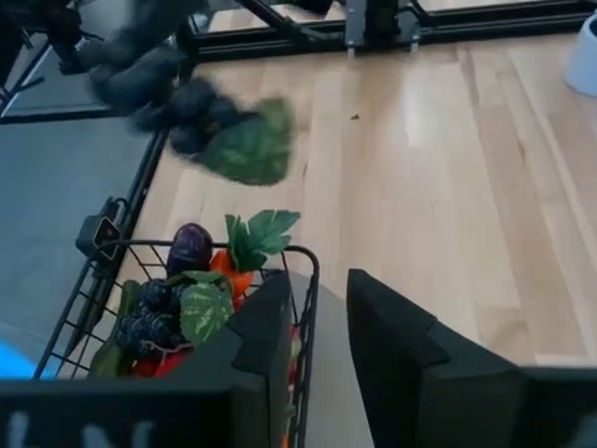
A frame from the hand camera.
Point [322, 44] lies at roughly 0.728 meters from the camera.
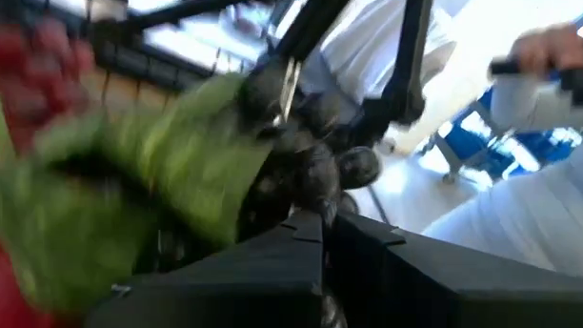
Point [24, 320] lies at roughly 0.121 meters from the camera.
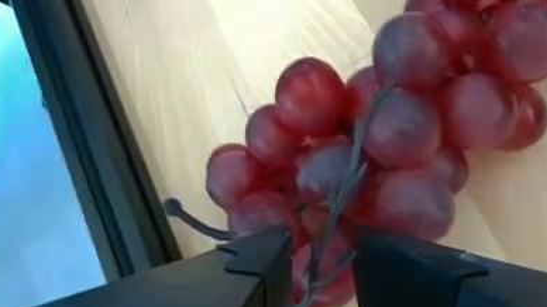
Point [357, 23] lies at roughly 0.161 meters from the camera.
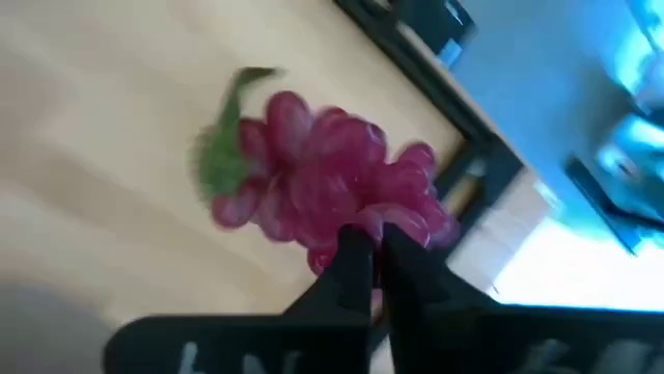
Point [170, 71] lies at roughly 0.271 meters from the camera.
